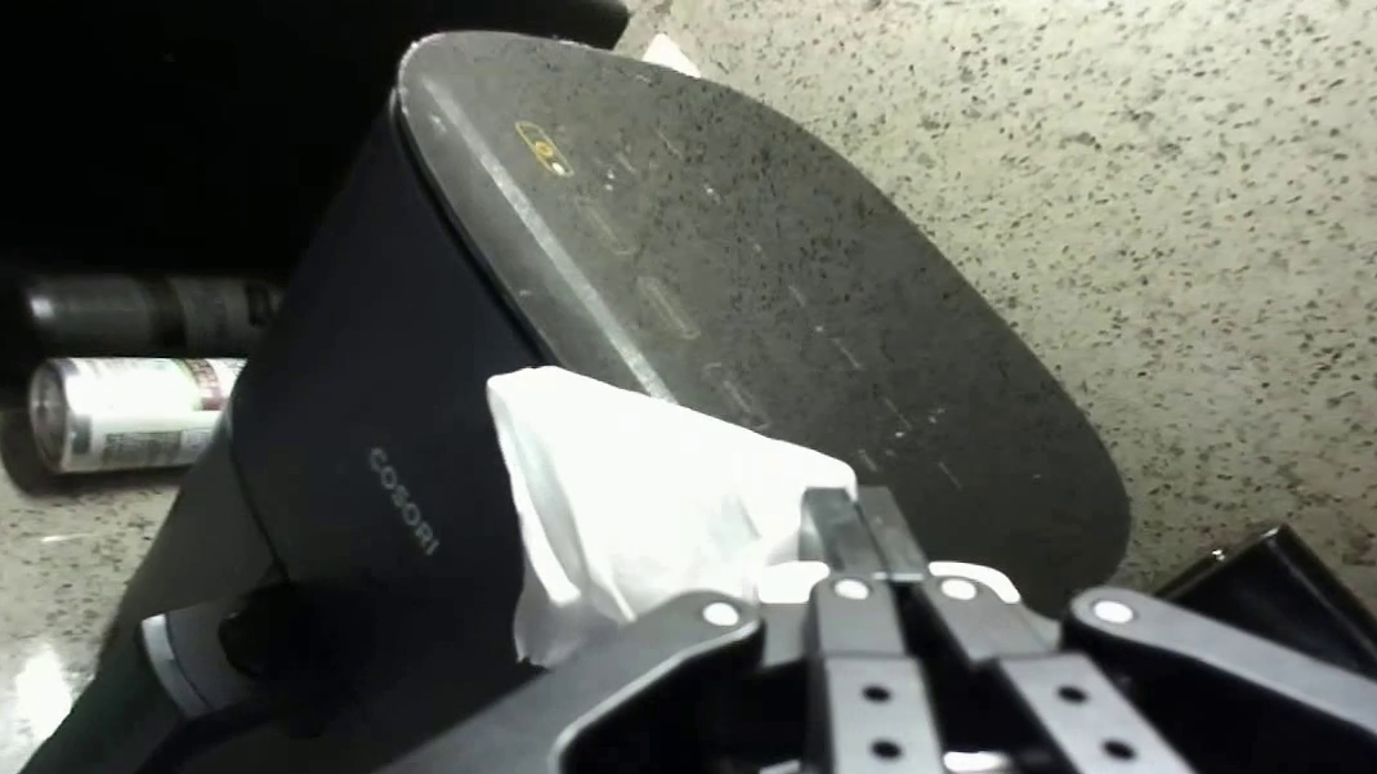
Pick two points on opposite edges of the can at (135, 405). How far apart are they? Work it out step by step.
Actual span ≈ 5.3 cm
Edges: (135, 358), (135, 470)
Apparent span = 470 - 358 = 112 px
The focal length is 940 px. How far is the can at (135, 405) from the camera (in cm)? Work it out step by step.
Distance from the camera = focal length * actual span / apparent span = 940 * 5.3 / 112 = 44.5 cm
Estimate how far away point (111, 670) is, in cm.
26.4
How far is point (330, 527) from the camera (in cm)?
28.3
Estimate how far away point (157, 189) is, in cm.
42.9
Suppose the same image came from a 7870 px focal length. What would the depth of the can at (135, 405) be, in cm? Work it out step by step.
Distance from the camera = focal length * actual span / apparent span = 7870 * 5.3 / 112 = 372.4 cm
